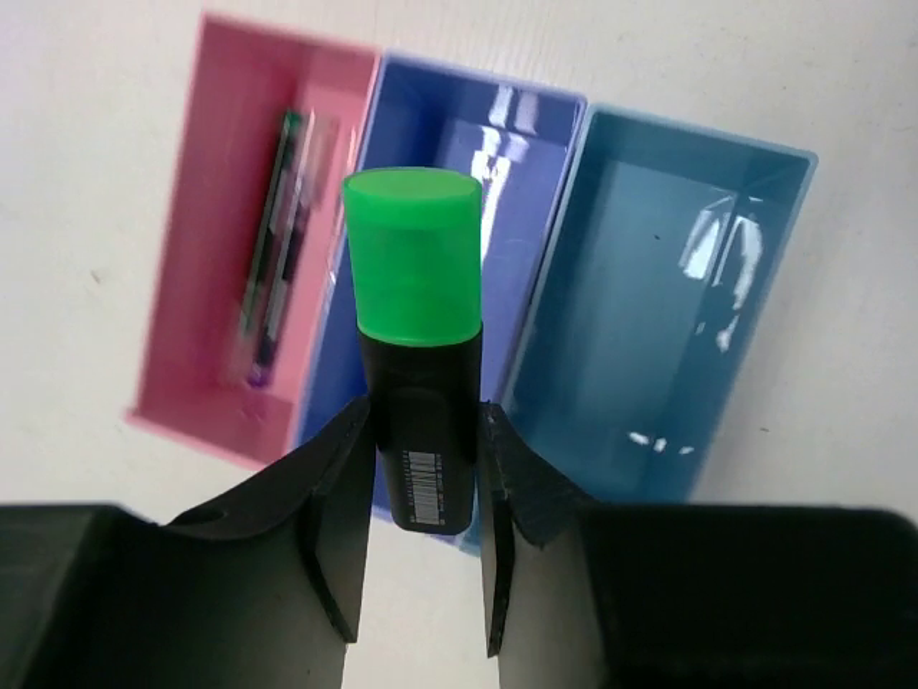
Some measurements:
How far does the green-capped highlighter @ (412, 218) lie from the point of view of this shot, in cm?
9.9 centimeters
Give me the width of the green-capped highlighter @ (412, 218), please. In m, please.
0.026 meters
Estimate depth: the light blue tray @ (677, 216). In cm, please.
24.8 centimeters
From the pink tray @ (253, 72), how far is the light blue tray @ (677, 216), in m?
0.196 meters
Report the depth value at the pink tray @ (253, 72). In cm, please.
24.1 centimeters
